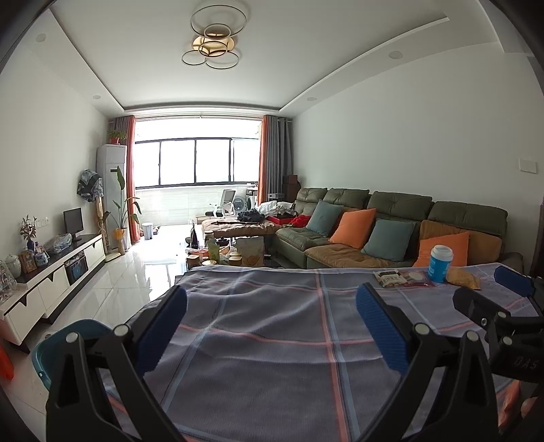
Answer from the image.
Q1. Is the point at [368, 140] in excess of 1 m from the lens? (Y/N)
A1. Y

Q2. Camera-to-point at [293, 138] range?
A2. 3.83 m

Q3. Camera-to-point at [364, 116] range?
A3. 2.11 m

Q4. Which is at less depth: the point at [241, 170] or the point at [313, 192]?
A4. the point at [313, 192]

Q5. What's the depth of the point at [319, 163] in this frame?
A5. 3.11 m

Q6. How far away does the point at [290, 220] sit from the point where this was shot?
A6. 2.73 m

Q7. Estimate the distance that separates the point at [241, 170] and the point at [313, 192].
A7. 2.59 m

